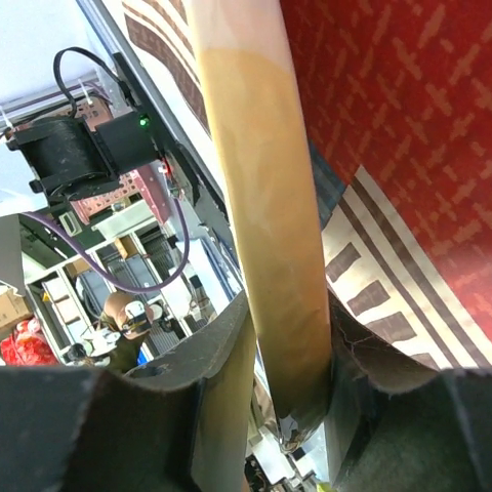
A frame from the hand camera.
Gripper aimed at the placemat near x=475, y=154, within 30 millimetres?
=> No
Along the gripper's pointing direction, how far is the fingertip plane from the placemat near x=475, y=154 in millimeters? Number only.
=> 9
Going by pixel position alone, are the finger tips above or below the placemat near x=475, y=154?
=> Below
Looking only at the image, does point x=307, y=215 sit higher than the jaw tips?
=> Yes
